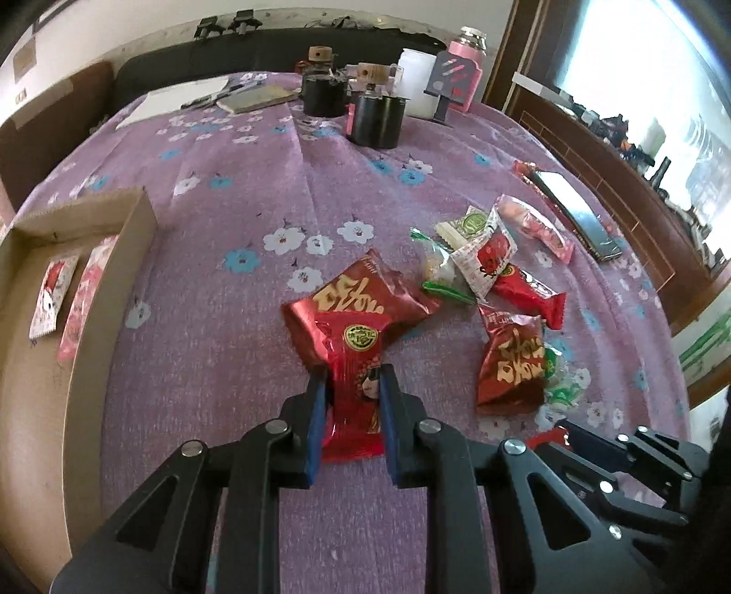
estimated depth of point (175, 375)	4.7in
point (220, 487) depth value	2.5in
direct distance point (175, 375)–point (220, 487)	3.1in
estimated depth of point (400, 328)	5.6in
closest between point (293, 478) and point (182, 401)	point (293, 478)
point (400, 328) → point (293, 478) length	3.7in
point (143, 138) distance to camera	10.1in
